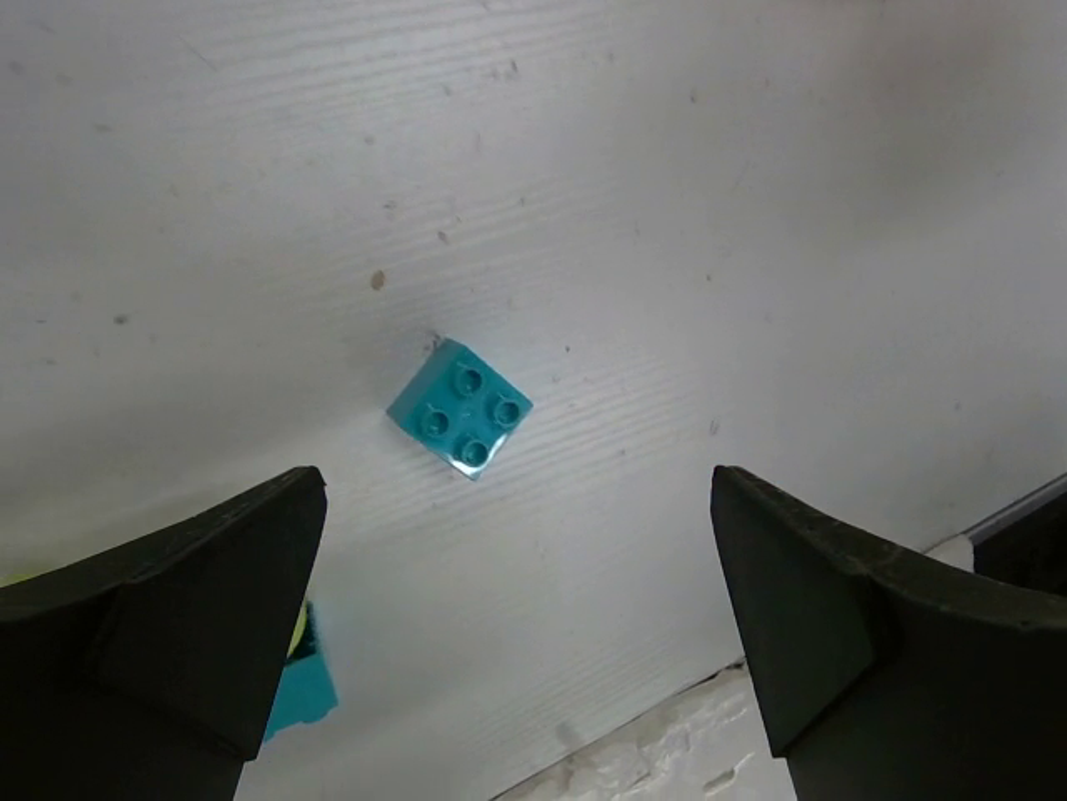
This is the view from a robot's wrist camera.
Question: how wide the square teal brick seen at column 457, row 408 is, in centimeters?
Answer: 3.4

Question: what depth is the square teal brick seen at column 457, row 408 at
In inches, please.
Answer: 7.8

